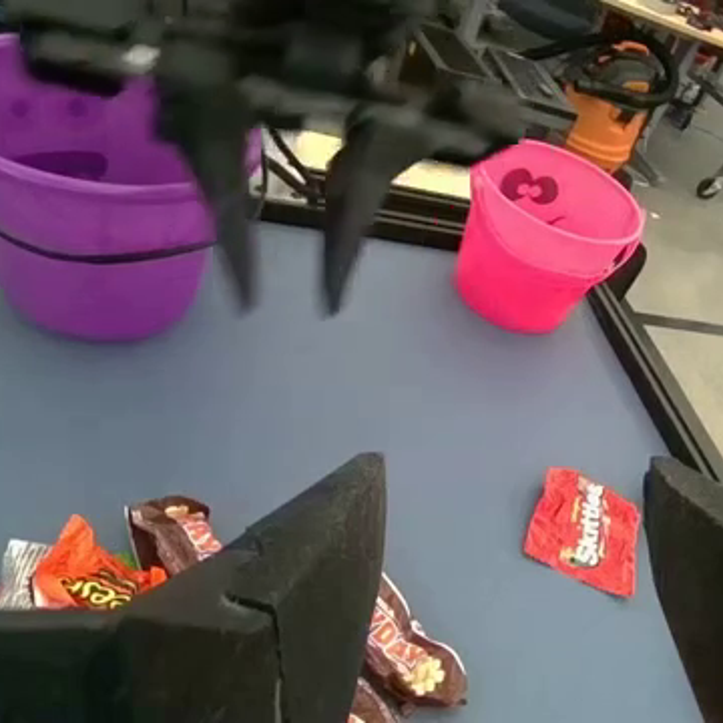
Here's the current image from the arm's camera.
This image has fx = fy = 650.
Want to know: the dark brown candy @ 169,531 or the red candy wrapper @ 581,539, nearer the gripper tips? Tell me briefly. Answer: the dark brown candy
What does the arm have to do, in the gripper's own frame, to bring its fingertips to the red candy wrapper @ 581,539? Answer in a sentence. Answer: The TCP reaches the red candy wrapper @ 581,539 after a tool-frame translation of 2.7 in to the right, 7.7 in down and 10.1 in forward.
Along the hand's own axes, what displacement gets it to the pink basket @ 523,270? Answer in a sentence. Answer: In gripper coordinates, the offset from the fingertips to the pink basket @ 523,270 is 1.5 in to the right, 2.1 in down and 16.1 in forward.
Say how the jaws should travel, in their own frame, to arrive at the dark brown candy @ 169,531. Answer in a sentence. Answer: The hand-frame displacement from the fingertips to the dark brown candy @ 169,531 is 5.9 in to the left, 5.1 in down and 6.6 in forward.
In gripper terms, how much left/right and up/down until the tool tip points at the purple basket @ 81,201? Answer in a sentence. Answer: Move 7.5 in to the left and 0.8 in up to align with the purple basket @ 81,201.
